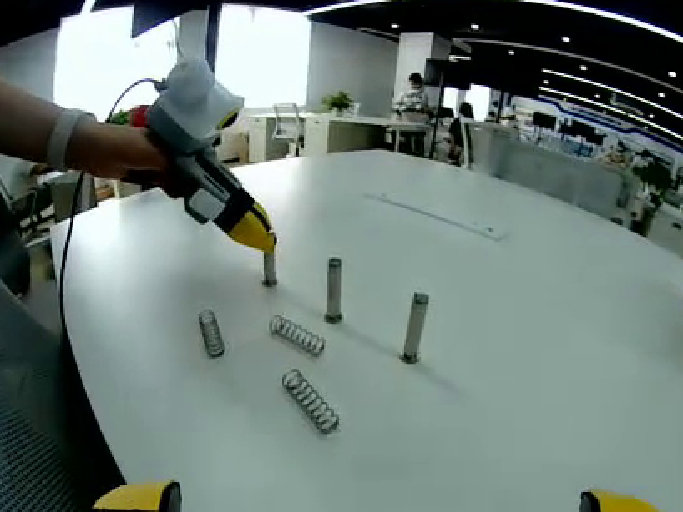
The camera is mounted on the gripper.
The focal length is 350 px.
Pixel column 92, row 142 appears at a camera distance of 24.6 cm.
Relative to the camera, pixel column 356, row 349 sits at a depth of 27.9 cm.
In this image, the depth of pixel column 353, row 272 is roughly 40.0 cm.
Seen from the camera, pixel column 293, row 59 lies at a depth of 440.7 cm.
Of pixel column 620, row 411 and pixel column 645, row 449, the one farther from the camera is pixel column 620, row 411.
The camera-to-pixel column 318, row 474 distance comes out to 17.3 cm.
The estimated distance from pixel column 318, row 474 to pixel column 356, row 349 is 11.9 cm.
